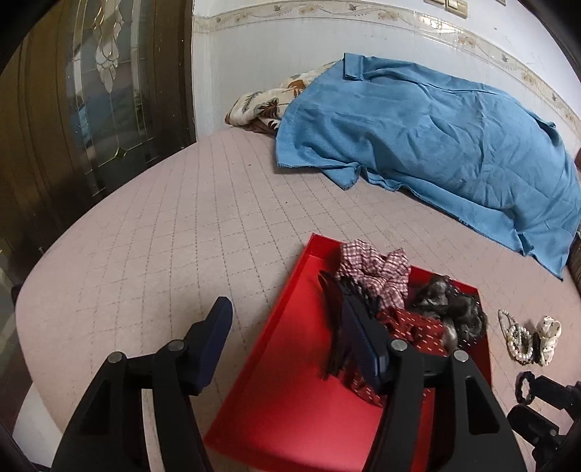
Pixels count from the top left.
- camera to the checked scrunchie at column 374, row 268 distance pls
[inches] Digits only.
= 8.5
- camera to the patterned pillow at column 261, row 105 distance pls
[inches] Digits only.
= 21.8
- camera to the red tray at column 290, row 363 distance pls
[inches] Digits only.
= 6.8
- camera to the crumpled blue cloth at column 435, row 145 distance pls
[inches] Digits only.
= 14.9
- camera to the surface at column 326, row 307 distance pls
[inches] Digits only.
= 8.7
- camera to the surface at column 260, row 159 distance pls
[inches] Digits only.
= 19.3
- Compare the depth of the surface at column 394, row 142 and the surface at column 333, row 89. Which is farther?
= surface at column 333, row 89
